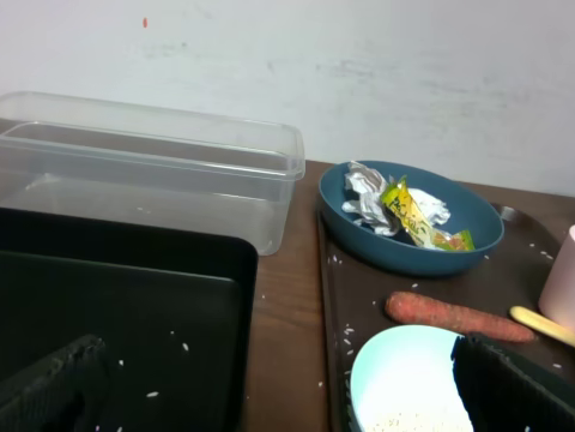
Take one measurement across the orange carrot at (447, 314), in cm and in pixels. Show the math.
Physical span ≈ 12.7 cm
Opposite edges: (386, 304), (530, 329)
Apparent span = √((530 - 386)² + (329 - 304)²) = 146 px
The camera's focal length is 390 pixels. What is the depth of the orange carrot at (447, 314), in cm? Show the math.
Distance from the camera = focal length · physical span / apparent span = 390 · 12.7 / 146 = 33.9 cm
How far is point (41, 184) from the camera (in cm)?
34.6
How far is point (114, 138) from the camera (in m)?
0.457
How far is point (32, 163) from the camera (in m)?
0.333
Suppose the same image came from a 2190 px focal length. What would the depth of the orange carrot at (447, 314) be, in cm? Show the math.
Distance from the camera = focal length · physical span / apparent span = 2190 · 12.7 / 146 = 190.5 cm
